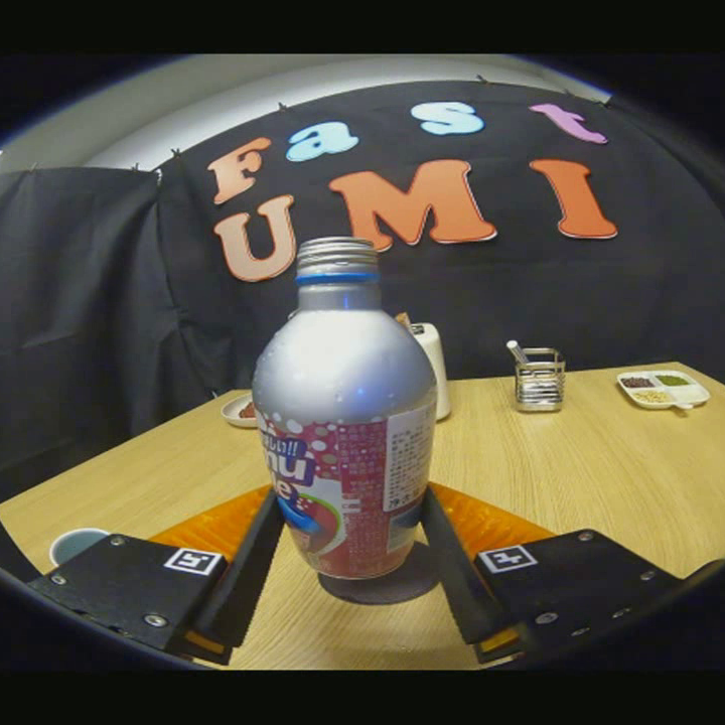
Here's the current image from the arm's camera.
[request] teleop here, will the bottle fit between the pads at 6in open?
A: Yes B: No
[reply] A
[request] Compute the norm of the vector from the orange coaster near (386, 590) to the bottle near (343, 423).
A: 5.5in B: 8.0in
[reply] B
